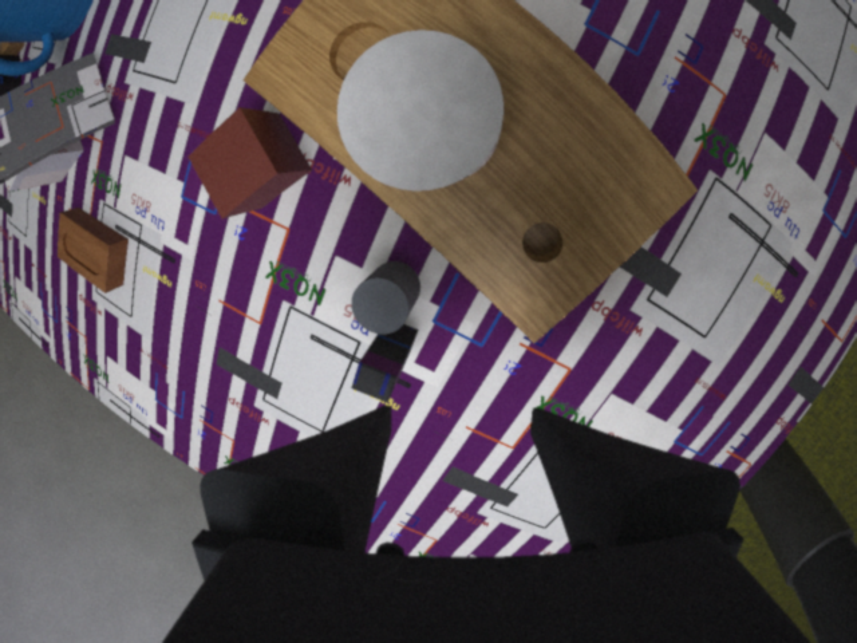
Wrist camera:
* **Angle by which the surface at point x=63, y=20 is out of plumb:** 5°
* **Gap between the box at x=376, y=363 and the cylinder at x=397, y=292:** 0.2 in
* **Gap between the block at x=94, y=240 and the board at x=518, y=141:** 5.8 in
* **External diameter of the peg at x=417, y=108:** 2.1 in
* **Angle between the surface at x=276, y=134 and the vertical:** 0°
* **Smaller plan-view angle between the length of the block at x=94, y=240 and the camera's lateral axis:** 25°
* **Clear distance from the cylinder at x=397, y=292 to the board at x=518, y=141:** 0.8 in
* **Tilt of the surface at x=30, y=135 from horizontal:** 51°
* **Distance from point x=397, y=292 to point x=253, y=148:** 3.7 in
